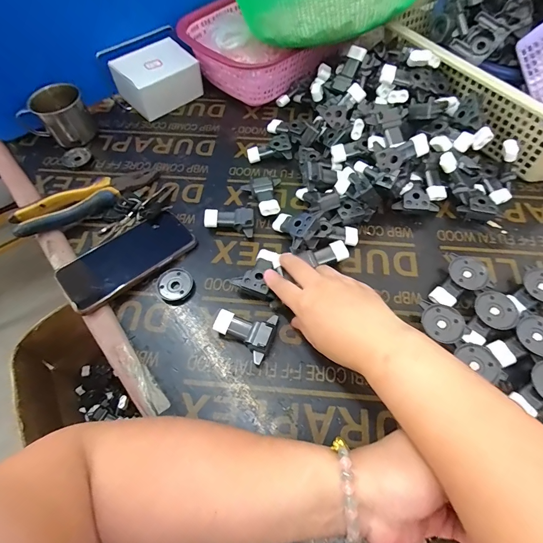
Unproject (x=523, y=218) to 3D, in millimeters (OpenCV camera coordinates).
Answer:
(347, -73, 455)

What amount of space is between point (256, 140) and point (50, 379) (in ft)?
2.135

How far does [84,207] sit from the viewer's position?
0.446 m

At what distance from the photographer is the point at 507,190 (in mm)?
461

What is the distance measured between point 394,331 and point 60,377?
0.745m

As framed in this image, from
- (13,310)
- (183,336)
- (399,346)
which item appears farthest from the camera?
(13,310)

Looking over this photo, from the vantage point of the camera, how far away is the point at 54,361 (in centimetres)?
68.9

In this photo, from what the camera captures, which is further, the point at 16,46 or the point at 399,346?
the point at 16,46

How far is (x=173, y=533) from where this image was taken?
0.235 metres

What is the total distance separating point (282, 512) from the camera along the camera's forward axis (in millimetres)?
236

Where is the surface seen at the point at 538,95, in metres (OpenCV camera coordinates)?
(0.349, -0.230, 0.432)

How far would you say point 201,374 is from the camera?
1.168 feet

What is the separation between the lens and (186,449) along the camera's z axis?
0.261 metres

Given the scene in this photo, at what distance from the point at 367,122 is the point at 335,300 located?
29.2cm

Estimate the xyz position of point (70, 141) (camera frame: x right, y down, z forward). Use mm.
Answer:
(-318, -206, 522)

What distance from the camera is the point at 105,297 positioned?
0.382 metres

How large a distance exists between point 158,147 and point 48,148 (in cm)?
17.0

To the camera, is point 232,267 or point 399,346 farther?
point 232,267

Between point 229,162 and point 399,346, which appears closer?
point 399,346

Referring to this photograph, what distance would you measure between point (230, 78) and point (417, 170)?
352mm

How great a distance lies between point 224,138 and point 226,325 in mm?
334

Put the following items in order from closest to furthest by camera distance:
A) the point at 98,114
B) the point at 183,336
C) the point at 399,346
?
the point at 399,346, the point at 183,336, the point at 98,114

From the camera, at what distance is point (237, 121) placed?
562 millimetres
